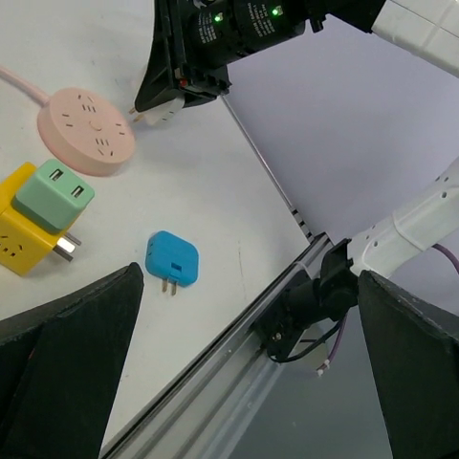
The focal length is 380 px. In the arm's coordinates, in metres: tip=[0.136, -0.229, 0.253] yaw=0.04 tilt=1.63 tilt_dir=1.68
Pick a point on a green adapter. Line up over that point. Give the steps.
Green adapter: pixel (54, 194)
Going straight down, the gripper lands at: (3, 413)
Offset right in the image ≈ -0.059 m (measured in the arm's xy plane; from this camera angle, the point appears right of the landing spot)
Offset up in the image ≈ 0.109 m
Image right, in the arm's axes = (cos(yaw), sin(yaw)) = (cos(0.04), sin(0.04)) = (0.999, 0.040)
Image up, in the arm's axes = (-sin(yaw), cos(yaw)) = (-0.040, 0.999)
Move = offset right × image right + offset up × image up = -0.059 × (0.999, 0.040) + 0.109 × (-0.040, 0.999) = (-0.063, 0.107) m
Goal = tip + move = (0.136, -0.229) + (-0.063, 0.107) = (0.073, -0.122) m
Length of the move = √((-0.063)² + 0.107²) = 0.124 m
Lined up before the move (within 0.02 m)? 0.124 ≥ 0.02, so no
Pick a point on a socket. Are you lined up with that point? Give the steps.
Socket: pixel (86, 129)
Going straight down, the gripper lands at: (3, 413)
Offset right in the image ≈ -0.059 m (measured in the arm's xy plane; from this camera angle, the point appears right of the landing spot)
Offset up in the image ≈ 0.273 m
Image right, in the arm's axes = (cos(yaw), sin(yaw)) = (cos(0.04), sin(0.04)) = (0.999, 0.040)
Image up, in the arm's axes = (-sin(yaw), cos(yaw)) = (-0.040, 0.999)
Move = offset right × image right + offset up × image up = -0.059 × (0.999, 0.040) + 0.273 × (-0.040, 0.999) = (-0.070, 0.270) m
Goal = tip + move = (0.136, -0.229) + (-0.070, 0.270) = (0.066, 0.041) m
Length of the move = √((-0.070)² + 0.270²) = 0.279 m
Lined up (within 0.02 m)? 0.279 ≥ 0.02, so no
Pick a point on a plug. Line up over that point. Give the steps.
Plug: pixel (159, 110)
Going straight down, the gripper lands at: (3, 413)
Offset right in the image ≈ -0.014 m (measured in the arm's xy plane; from this camera angle, the point appears right of the landing spot)
Offset up in the image ≈ 0.305 m
Image right, in the arm's axes = (cos(yaw), sin(yaw)) = (cos(0.04), sin(0.04)) = (0.999, 0.040)
Image up, in the arm's axes = (-sin(yaw), cos(yaw)) = (-0.040, 0.999)
Move = offset right × image right + offset up × image up = -0.014 × (0.999, 0.040) + 0.305 × (-0.040, 0.999) = (-0.026, 0.304) m
Goal = tip + move = (0.136, -0.229) + (-0.026, 0.304) = (0.110, 0.075) m
Length of the move = √((-0.026)² + 0.304²) = 0.305 m
Lined up before the move (within 0.02 m)? 0.305 ≥ 0.02, so no
